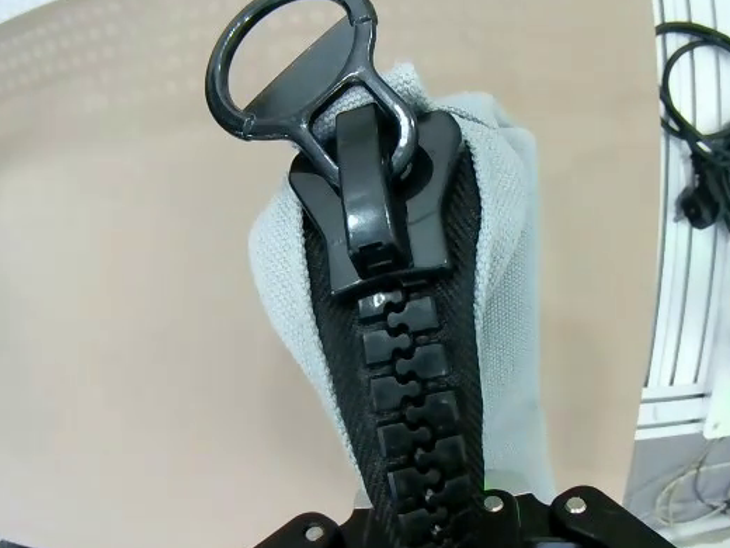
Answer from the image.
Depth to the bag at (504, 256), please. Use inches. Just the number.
3.8

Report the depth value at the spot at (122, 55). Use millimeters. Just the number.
265

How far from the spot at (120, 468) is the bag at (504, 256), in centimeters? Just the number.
34.4

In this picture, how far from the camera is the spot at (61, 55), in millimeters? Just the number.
265

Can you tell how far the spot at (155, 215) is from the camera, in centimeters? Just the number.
28.5

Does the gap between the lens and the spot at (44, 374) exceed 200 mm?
yes

